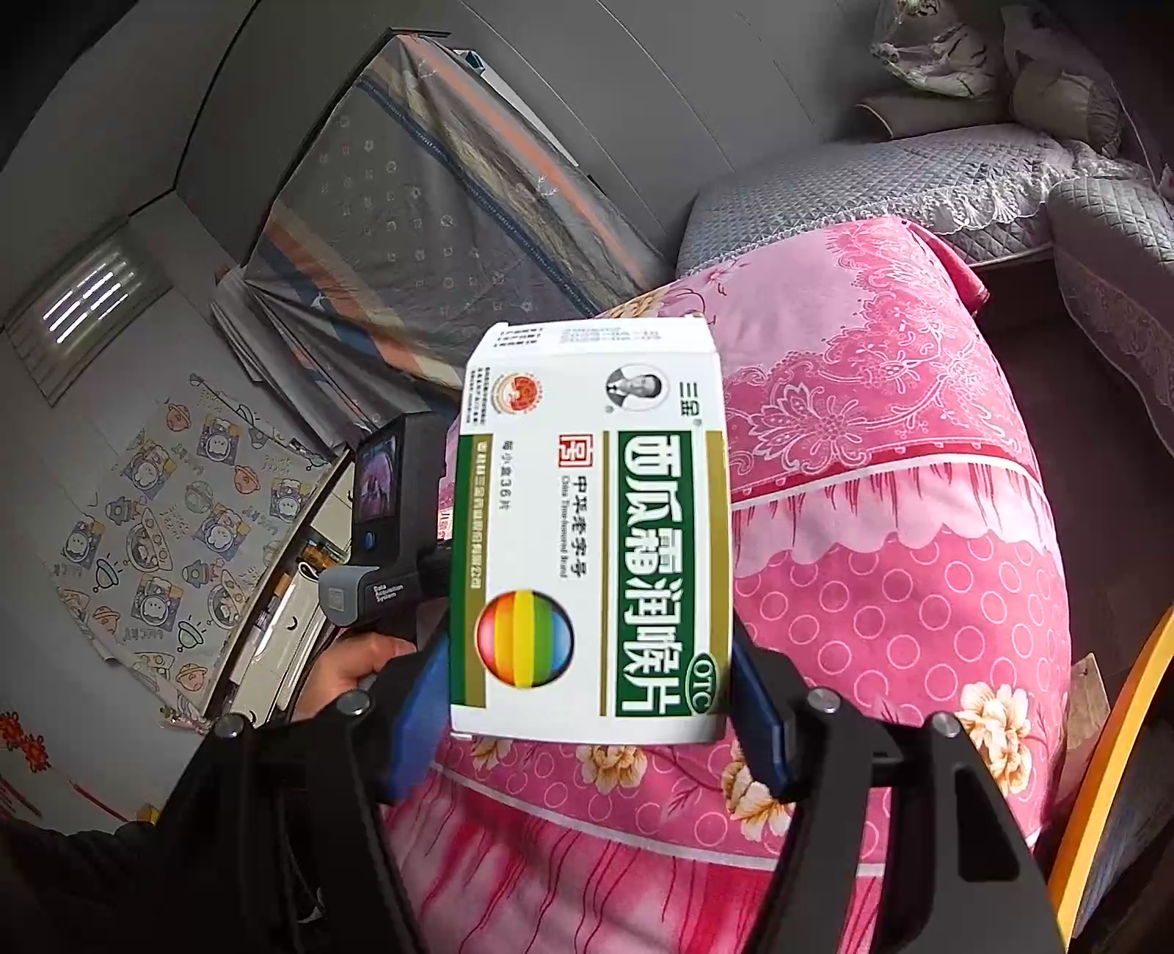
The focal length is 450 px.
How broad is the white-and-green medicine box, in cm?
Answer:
about 6.5 cm
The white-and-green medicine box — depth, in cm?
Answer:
about 10.1 cm
